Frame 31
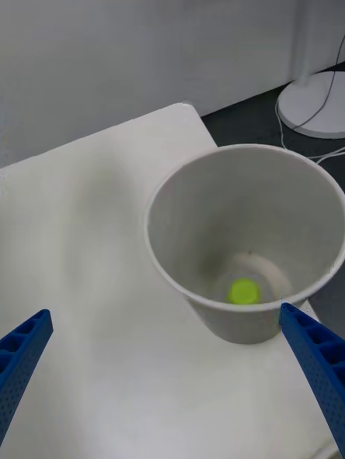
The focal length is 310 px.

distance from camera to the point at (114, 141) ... 80.1 cm
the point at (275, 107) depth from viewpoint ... 187.9 cm
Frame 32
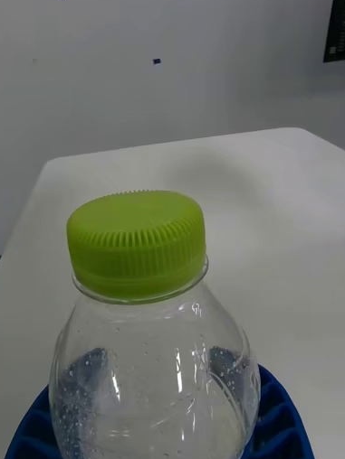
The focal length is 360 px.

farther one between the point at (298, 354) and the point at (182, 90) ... the point at (182, 90)
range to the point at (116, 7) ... 140.4 cm
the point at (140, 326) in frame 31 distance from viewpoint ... 51.0 cm
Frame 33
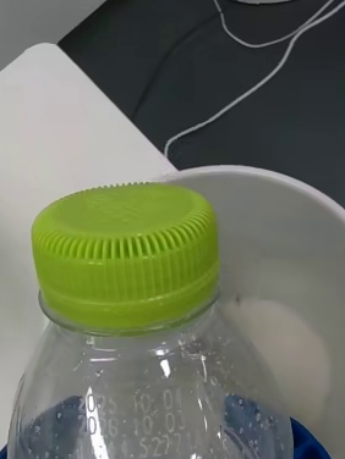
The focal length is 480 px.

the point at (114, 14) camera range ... 180.5 cm
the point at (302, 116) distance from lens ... 142.0 cm
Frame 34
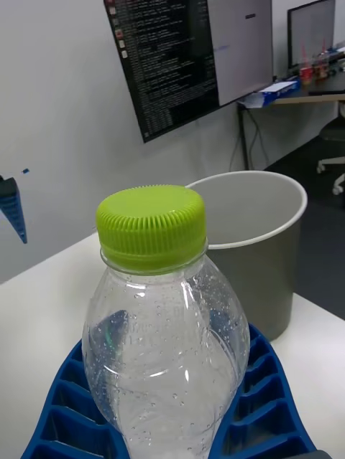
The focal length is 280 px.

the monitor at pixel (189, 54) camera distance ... 149.4 cm
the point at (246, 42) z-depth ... 169.4 cm
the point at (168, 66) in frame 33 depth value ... 163.7 cm
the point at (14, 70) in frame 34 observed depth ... 132.5 cm
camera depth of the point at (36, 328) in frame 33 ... 55.4 cm
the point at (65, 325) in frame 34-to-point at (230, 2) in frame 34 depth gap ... 92.8 cm
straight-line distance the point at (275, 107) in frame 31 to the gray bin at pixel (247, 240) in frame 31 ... 164.8 cm
